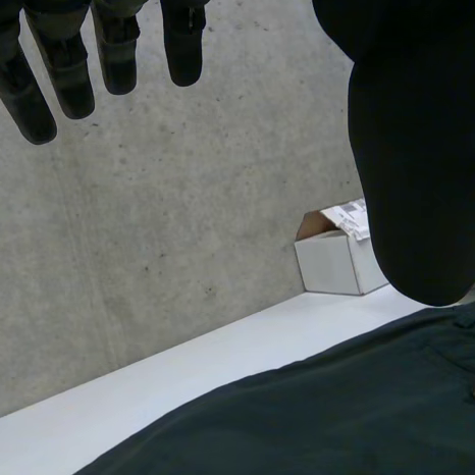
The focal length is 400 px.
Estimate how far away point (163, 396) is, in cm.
51.7
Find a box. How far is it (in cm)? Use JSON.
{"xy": [336, 260], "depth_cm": 76.7}
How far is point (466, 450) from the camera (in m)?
0.23
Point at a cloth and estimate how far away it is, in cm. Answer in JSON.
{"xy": [418, 396], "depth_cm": 29.2}
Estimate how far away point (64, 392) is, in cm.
63.8
